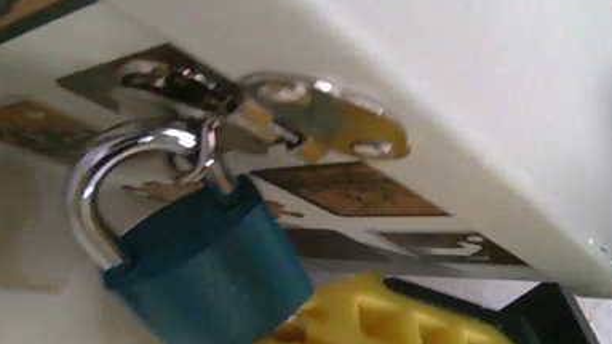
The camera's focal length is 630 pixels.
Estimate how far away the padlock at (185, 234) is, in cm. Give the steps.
True span ~ 2.5 cm
Endpoints: (104, 283), (256, 192)
Span in the image = sqrt((256 - 104)**2 + (283 - 192)**2) = 177 px
Depth = focal length * true span / span in the image = 630 * 2.5 / 177 = 8.9 cm
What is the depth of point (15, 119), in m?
0.098
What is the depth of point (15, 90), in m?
0.085
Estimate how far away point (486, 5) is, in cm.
7.2
